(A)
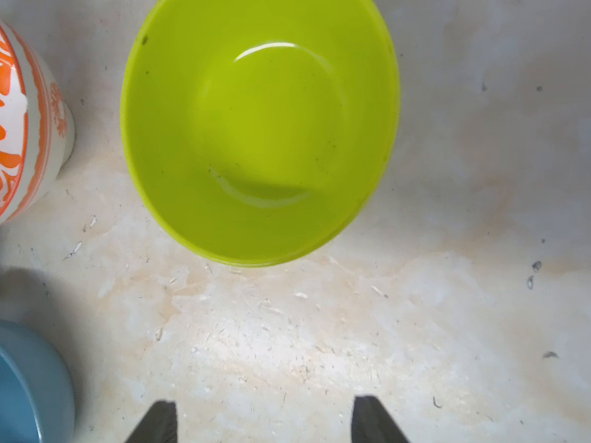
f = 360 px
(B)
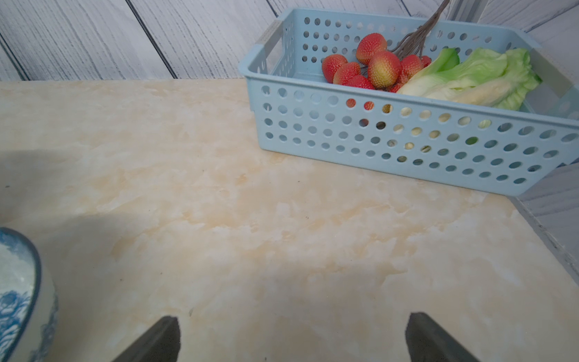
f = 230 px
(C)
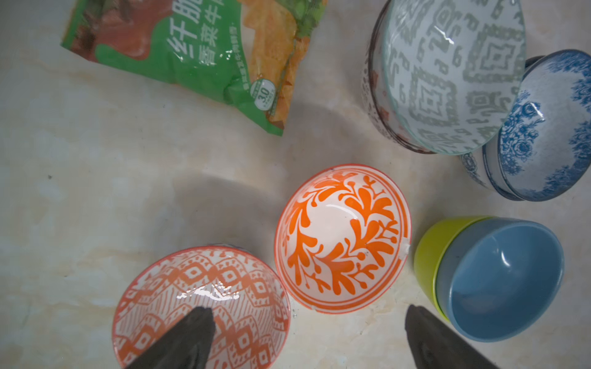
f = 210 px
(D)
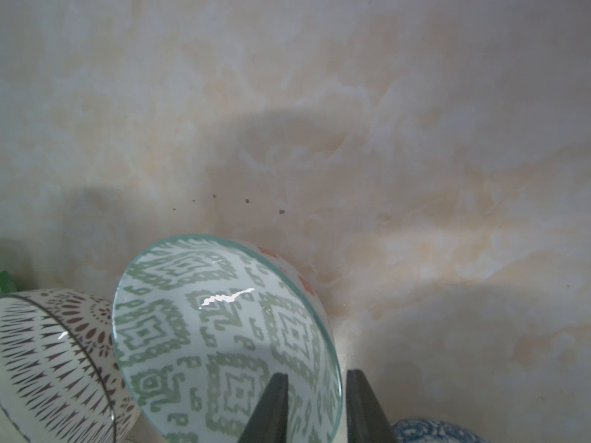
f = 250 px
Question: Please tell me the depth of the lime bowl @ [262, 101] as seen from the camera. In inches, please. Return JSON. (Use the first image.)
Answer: {"result_in": 6.6}

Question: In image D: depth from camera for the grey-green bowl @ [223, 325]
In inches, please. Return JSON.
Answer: {"result_in": 5.4}

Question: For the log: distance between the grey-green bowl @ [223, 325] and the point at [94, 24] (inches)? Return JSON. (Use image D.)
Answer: {"result_in": 7.6}

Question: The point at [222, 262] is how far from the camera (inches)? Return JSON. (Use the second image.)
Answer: {"result_in": 7.0}

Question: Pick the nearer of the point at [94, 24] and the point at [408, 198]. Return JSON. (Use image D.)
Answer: {"result": "point at [408, 198]"}

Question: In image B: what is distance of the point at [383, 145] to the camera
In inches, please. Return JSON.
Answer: {"result_in": 8.3}

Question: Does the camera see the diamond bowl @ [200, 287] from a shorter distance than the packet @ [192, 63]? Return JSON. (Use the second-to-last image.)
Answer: {"result": false}

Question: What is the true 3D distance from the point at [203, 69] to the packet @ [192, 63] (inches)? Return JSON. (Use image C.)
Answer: {"result_in": 0.3}

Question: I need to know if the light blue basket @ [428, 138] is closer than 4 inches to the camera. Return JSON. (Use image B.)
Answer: {"result": false}

